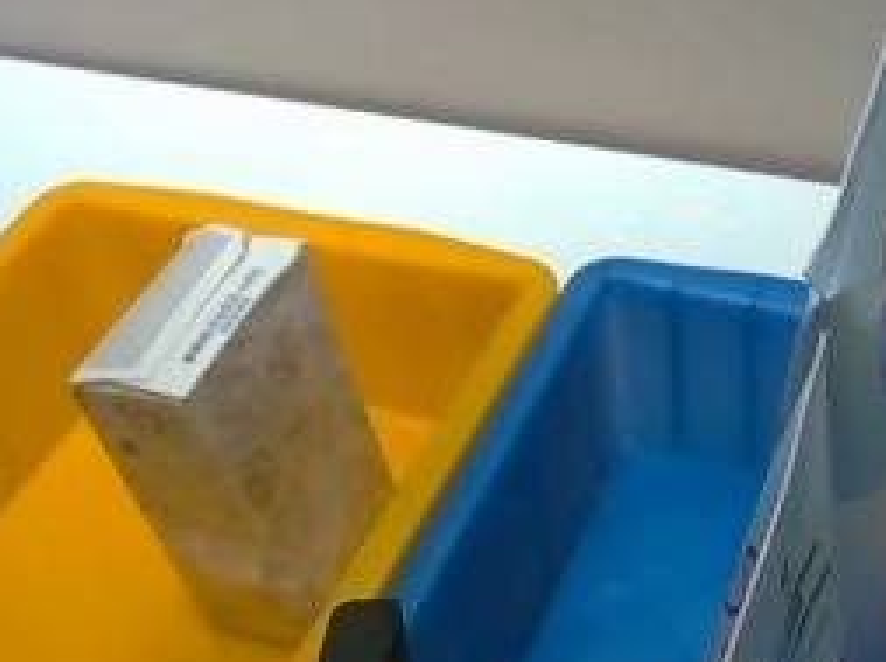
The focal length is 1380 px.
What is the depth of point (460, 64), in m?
0.569
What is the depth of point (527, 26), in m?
0.543
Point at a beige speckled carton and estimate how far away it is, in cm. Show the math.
Pixel: (243, 418)
Edges: (134, 502), (350, 372)
Span in the image = sqrt((350 - 134)^2 + (502 - 372)^2) = 252 px
True span ≈ 6.8 cm
Depth = focal length * true span / span in the image = 1380 * 6.8 / 252 = 37.2 cm
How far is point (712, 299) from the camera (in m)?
0.398
